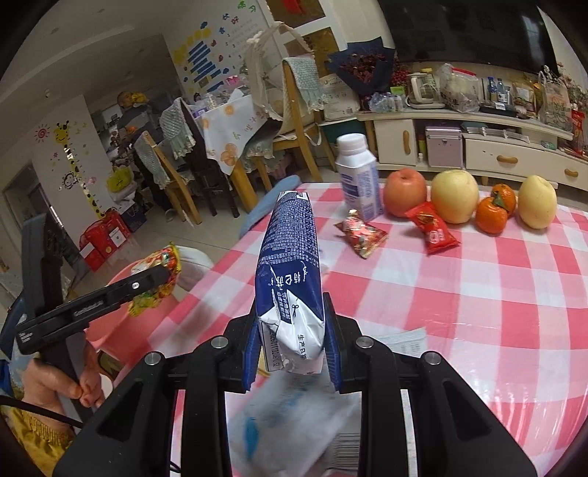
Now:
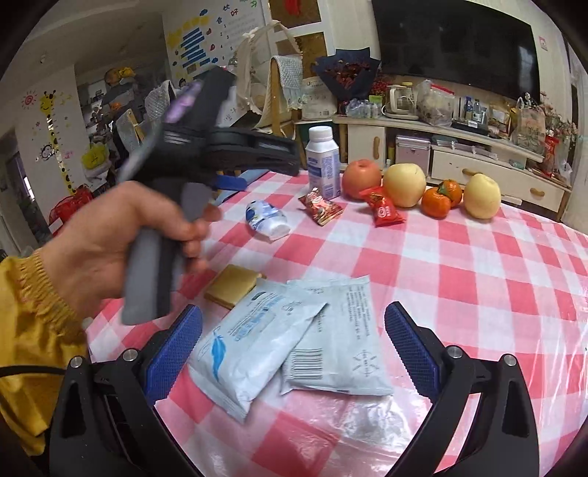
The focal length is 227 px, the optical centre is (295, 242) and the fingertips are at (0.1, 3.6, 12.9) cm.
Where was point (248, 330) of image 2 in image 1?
[283, 415]
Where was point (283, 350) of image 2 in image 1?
[323, 444]
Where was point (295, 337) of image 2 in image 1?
[339, 425]
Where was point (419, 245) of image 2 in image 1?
[477, 276]
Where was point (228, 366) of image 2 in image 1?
[262, 457]
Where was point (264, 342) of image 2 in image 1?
[303, 433]
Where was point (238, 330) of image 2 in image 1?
[272, 414]
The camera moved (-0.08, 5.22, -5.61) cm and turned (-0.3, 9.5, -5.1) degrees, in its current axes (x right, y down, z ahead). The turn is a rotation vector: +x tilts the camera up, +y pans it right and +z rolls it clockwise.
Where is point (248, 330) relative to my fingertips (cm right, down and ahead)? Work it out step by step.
Match in image 1: (283, 415)
Lens distortion: too large to triangulate
Depth by eye: about 18.8 cm
Right of the camera: about -4.2 cm
Down from the camera: about 7.8 cm
From the fingertips = (right, down, depth) - fingertips = (-4.2, 7.8, 18.8) - (0.1, 3.6, 12.9) = (-4.3, 4.2, 5.9) cm
If I closed now, would that point be between the fingertips? no
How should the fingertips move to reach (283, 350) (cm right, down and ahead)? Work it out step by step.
Match in image 1: (323, 444)
Lens distortion: too large to triangulate
Depth by eye: about 17.2 cm
Right of the camera: about -1.0 cm
Down from the camera: about 8.9 cm
From the fingertips = (right, down, depth) - fingertips = (-1.0, 8.9, 17.2) - (0.1, 3.6, 12.9) = (-1.1, 5.3, 4.3) cm
If I closed now, would that point be between the fingertips? no
